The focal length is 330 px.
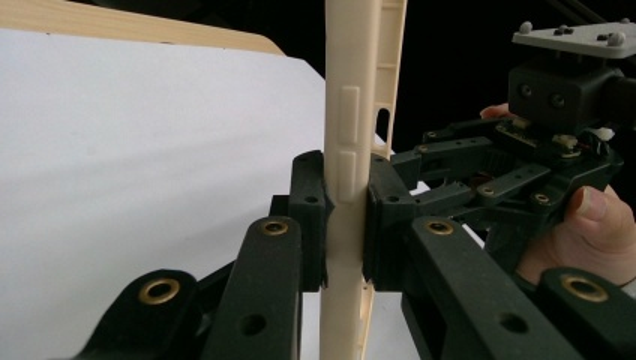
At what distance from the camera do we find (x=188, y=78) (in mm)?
364

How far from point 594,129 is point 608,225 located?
0.166ft

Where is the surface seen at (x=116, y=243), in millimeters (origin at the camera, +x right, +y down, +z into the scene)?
(-129, 41, 207)

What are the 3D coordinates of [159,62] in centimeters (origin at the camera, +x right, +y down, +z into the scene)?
(-17.2, -12.9, 35.3)

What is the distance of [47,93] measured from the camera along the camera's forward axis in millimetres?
250

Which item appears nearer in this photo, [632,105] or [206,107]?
[632,105]

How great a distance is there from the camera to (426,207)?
0.154 metres

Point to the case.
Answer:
(348,113)

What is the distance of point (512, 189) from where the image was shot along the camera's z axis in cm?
15.7

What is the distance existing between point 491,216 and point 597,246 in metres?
0.075

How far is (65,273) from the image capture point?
181 millimetres

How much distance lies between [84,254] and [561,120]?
0.904 feet

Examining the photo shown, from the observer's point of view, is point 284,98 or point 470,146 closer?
point 470,146

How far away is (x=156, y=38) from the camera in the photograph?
417mm

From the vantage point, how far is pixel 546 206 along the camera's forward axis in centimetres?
15.2

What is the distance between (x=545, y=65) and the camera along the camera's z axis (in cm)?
16.6

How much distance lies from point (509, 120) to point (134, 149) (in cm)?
27.4

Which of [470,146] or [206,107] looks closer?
[470,146]
